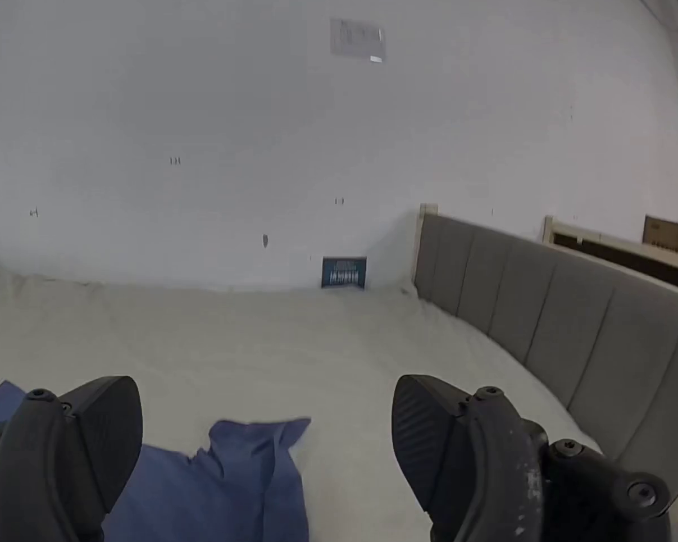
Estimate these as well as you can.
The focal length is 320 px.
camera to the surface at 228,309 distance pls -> 0.945 m
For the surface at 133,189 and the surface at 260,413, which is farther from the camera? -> the surface at 133,189
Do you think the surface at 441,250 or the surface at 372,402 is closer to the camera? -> the surface at 372,402
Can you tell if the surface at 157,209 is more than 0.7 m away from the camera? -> yes
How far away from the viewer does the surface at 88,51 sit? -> 0.741 m
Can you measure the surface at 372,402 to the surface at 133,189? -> 1.045 m
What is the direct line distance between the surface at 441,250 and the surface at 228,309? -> 0.722 m
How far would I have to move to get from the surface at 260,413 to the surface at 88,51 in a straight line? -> 1.362 m
